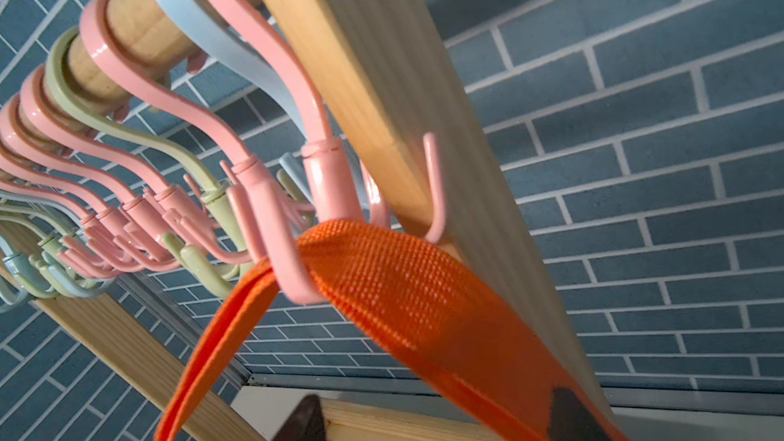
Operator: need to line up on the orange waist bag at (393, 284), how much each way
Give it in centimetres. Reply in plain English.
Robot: 0.8 cm left and 2.3 cm up, roughly.
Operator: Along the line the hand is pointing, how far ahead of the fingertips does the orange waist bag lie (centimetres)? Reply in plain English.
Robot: I'd say 1.3 cm.
